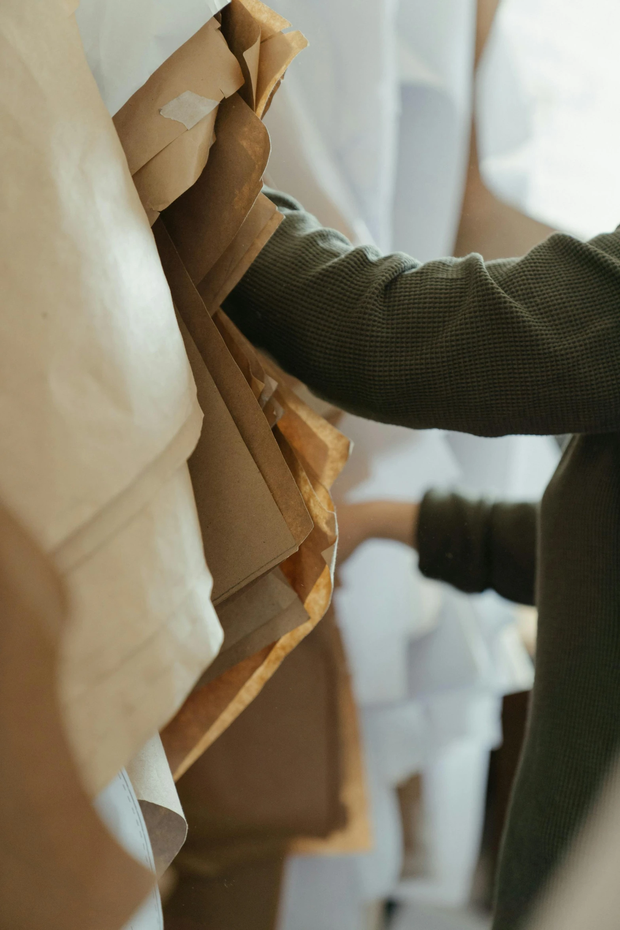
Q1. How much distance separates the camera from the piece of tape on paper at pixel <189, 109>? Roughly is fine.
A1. approximately 689 mm

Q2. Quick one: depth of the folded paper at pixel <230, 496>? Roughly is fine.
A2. approximately 728 mm

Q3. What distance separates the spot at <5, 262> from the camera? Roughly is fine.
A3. approximately 560 mm

